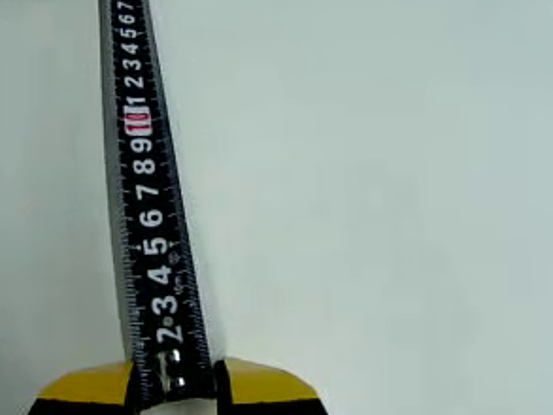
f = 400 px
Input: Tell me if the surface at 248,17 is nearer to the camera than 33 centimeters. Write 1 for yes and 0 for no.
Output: 1
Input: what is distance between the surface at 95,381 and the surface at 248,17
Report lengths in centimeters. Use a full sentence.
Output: The straight-line distance between the surface at 95,381 and the surface at 248,17 is 17.6 centimeters.
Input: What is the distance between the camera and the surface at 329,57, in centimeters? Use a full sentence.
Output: The surface at 329,57 has a depth from the camera of 18.8 centimeters.
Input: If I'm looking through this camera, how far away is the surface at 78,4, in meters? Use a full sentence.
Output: The distance between the lens and the surface at 78,4 is 0.171 meters.
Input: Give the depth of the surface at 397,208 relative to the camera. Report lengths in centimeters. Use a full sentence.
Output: The estimated depth of the surface at 397,208 from the camera is 16.7 centimeters.
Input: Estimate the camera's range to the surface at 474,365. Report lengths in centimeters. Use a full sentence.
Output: From where the picture was taken, the surface at 474,365 is about 15.2 centimeters away.
